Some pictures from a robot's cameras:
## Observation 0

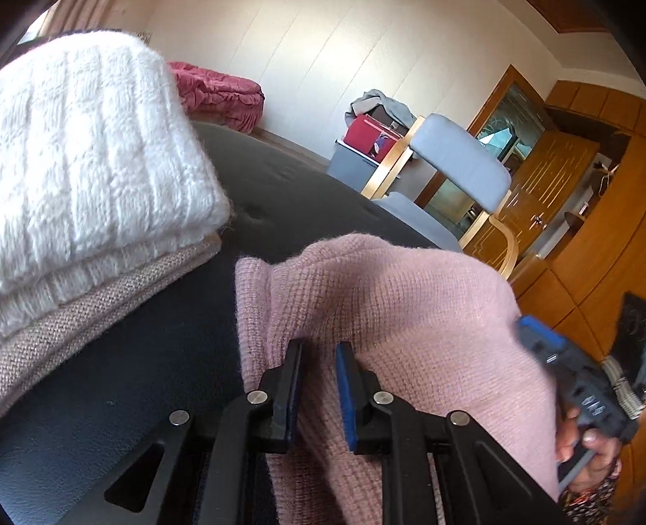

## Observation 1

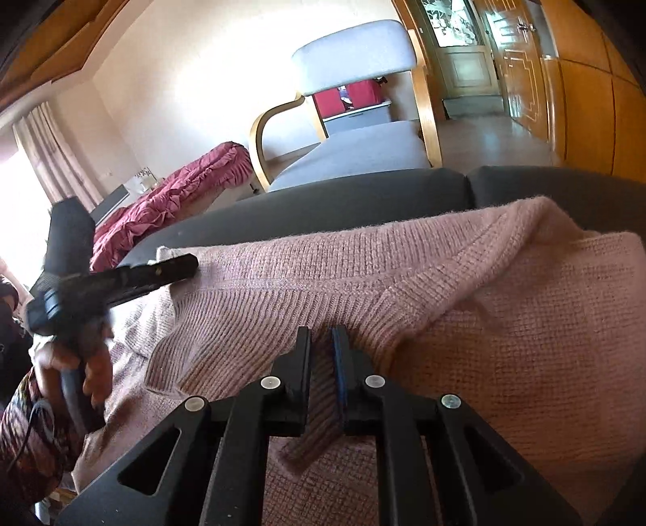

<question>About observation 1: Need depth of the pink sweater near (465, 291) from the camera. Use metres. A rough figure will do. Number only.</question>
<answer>0.1</answer>
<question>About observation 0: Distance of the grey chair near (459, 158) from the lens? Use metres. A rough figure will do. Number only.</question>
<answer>0.9</answer>
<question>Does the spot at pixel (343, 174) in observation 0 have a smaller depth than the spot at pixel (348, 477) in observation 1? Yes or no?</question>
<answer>No</answer>
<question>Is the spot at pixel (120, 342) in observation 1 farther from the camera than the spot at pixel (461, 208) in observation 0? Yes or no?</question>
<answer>No</answer>
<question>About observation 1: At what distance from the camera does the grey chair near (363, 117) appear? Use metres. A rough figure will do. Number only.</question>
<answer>1.6</answer>
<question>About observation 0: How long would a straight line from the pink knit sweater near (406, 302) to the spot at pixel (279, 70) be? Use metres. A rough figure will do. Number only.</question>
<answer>2.6</answer>
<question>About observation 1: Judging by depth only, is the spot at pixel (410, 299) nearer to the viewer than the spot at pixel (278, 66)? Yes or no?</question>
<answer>Yes</answer>
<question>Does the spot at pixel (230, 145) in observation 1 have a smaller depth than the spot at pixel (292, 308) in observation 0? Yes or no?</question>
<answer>No</answer>
